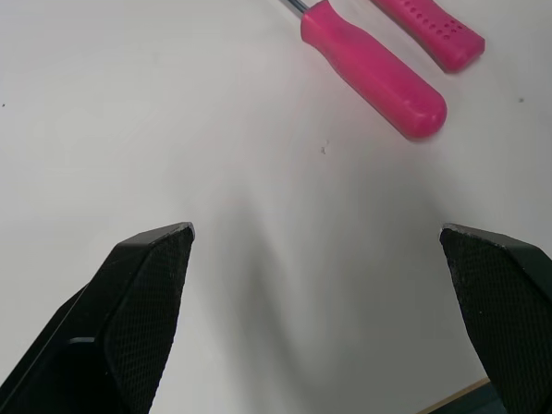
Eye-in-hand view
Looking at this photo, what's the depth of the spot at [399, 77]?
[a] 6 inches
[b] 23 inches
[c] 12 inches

a

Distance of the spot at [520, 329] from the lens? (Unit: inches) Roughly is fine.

3 inches

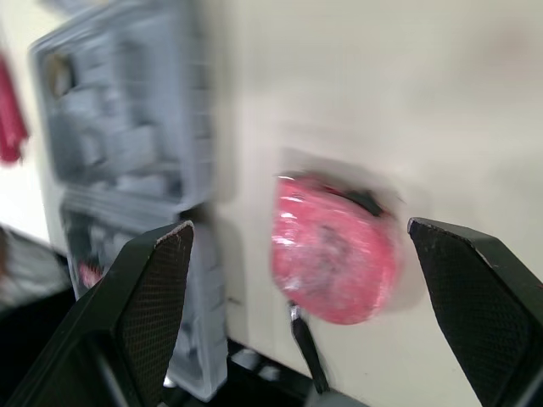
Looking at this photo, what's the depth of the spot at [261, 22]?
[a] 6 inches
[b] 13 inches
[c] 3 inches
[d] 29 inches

a

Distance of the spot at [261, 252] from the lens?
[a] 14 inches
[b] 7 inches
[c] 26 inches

b

